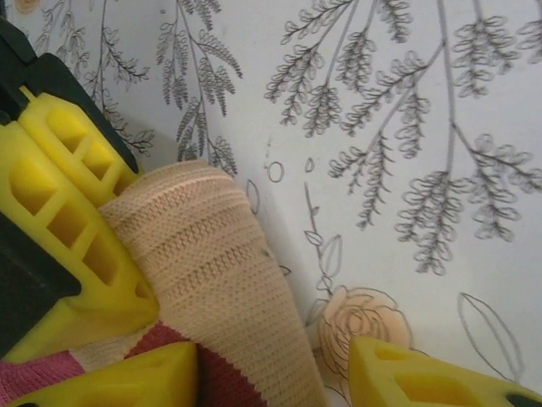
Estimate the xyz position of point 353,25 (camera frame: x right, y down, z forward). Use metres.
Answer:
(0.023, -0.051, 0.113)

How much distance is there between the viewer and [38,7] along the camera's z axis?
8.37 inches

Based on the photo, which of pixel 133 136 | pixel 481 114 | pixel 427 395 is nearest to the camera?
pixel 427 395

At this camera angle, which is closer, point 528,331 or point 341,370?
point 528,331

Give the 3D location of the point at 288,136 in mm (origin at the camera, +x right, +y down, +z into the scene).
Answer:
(5, -21, 121)

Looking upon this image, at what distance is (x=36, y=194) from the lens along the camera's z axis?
0.276ft

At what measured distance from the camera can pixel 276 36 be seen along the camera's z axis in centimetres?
12.6

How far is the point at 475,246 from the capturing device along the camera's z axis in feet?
0.301

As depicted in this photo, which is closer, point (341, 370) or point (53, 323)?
point (53, 323)

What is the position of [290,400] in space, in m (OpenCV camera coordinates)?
(0.005, 0.048, 0.094)

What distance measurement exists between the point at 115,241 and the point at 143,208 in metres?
0.011

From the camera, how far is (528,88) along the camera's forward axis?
0.291 feet

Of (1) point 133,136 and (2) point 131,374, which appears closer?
(2) point 131,374

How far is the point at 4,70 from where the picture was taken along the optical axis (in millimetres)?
83

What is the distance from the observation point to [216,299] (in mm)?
94

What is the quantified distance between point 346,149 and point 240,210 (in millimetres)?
35

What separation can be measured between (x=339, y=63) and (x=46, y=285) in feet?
0.309

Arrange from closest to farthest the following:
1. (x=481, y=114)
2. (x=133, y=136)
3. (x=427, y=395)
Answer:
(x=427, y=395), (x=481, y=114), (x=133, y=136)

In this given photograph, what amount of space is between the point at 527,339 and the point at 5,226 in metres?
0.109

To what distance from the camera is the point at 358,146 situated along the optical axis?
4.29 inches

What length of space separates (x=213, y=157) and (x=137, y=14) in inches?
3.12

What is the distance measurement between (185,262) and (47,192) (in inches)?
1.39

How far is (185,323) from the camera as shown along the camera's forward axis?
9.4 cm
